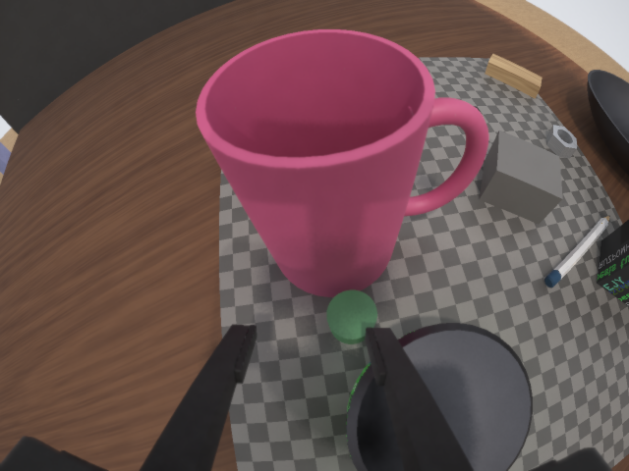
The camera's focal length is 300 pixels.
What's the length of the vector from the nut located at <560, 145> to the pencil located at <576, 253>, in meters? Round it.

0.10 m

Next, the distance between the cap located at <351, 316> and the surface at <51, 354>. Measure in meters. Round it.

0.23 m

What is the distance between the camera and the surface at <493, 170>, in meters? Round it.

0.15 m

